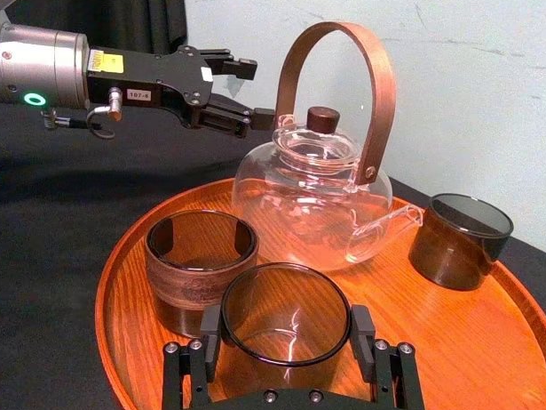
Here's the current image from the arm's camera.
In this photo, of pixel (484, 48) and pixel (228, 35), the one closer to the camera is pixel (484, 48).
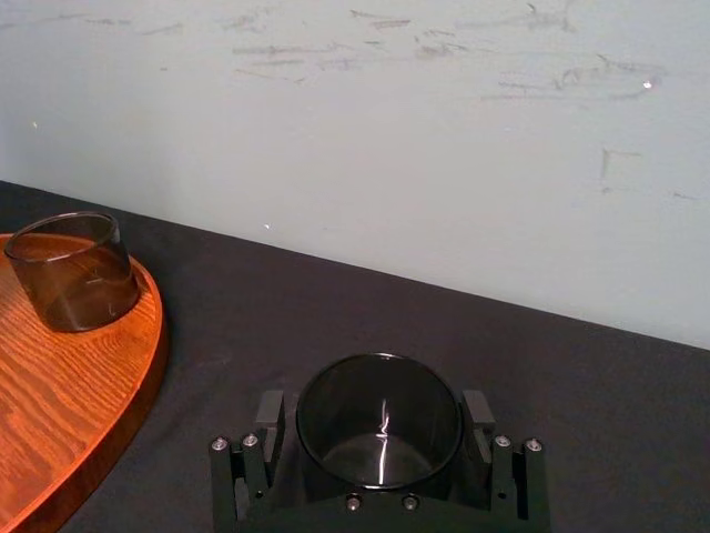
In this photo, of pixel (610, 305) and pixel (621, 57), the one closer to the camera is pixel (621, 57).
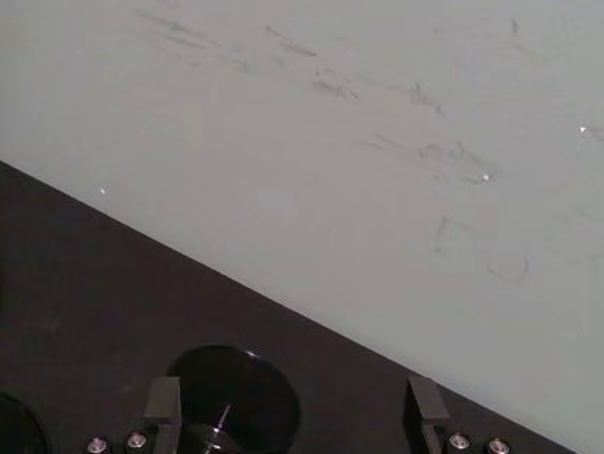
In this photo, of pixel (302, 253) and pixel (226, 380), the one closer to the camera is pixel (226, 380).
